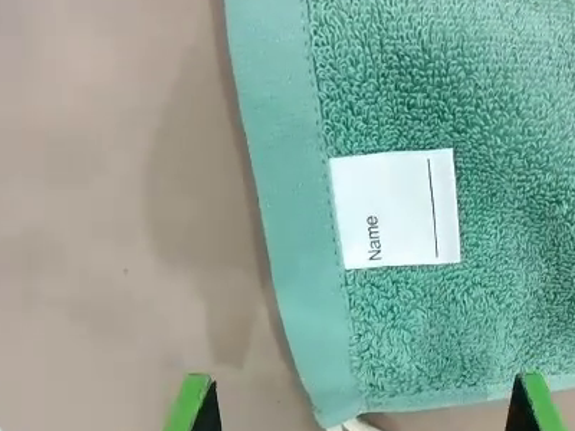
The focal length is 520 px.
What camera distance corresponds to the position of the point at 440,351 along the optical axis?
0.15m

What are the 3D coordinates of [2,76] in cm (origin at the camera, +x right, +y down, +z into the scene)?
(-8.1, -4.0, 12.8)

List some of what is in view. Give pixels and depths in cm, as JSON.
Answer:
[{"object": "white tag", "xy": [397, 209], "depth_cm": 13.2}]

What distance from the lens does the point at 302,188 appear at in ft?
0.43

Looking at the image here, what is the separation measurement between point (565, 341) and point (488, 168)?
0.07 meters

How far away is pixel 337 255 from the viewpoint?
0.455 ft

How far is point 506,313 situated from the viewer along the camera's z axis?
0.14 meters

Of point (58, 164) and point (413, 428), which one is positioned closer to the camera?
point (58, 164)

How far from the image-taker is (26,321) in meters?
0.16

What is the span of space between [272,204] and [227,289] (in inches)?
1.18

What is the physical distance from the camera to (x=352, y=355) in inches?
5.84

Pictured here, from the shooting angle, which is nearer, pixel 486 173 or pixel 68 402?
pixel 486 173

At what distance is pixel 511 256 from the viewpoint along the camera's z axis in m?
0.13

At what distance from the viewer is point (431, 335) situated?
0.14 m

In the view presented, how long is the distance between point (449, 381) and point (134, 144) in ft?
0.38

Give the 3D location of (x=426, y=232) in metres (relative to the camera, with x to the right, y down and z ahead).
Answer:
(0.036, 0.004, 0.133)

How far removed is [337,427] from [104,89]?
12.5 centimetres
